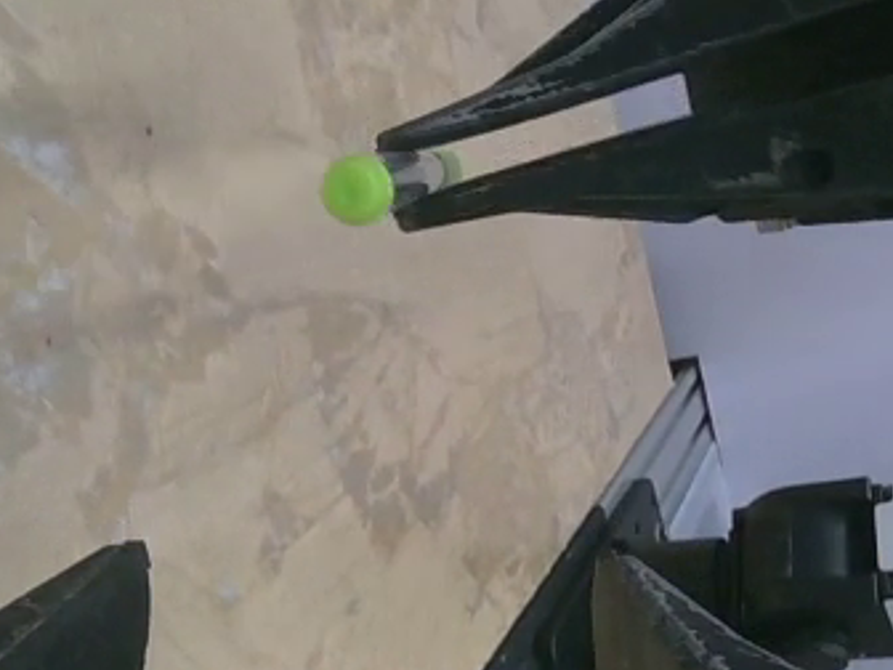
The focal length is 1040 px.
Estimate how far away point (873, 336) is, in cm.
75.1
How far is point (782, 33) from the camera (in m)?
0.182
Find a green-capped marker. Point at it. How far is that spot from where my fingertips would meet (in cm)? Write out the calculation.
Where the fingertips would meet: at (368, 576), depth: about 14.8 cm
Green-capped marker: at (360, 190), depth: about 15.5 cm
Forward = object depth - fingertip depth = 15.5 - 14.8 = 0.7 cm
Right of the fingertips: about -0.2 cm
Down from the fingertips: about -5.6 cm
Distance = sqrt(forward^2 + right^2 + down^2) = sqrt(0.7^2 + (-0.2)^2 + (-5.6)^2) = 5.6 cm
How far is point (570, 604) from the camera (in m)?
0.512
